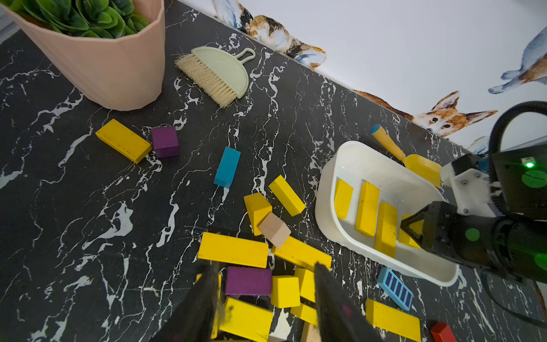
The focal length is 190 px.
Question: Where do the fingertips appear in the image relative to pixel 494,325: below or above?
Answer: above

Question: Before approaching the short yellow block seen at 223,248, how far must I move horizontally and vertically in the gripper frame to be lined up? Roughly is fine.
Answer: 6 cm to the left, 11 cm down

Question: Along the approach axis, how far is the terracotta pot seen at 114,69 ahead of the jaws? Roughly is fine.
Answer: 16 cm

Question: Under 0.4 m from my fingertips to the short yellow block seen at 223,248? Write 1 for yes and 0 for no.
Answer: 1

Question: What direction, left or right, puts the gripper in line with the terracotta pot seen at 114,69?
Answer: left

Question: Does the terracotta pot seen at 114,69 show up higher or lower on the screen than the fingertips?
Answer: higher

